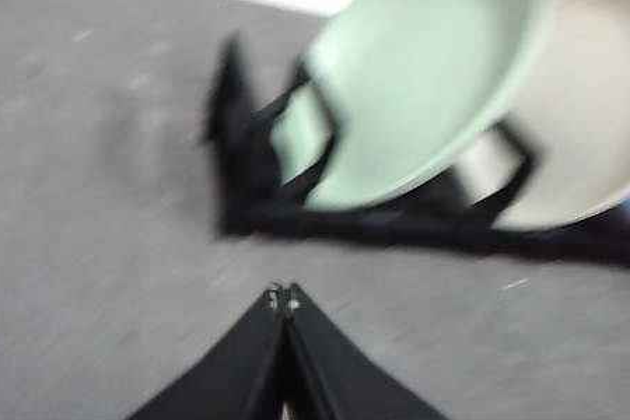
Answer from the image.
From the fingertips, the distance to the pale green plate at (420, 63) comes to 0.307 m.
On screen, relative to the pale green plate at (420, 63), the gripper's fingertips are lower.
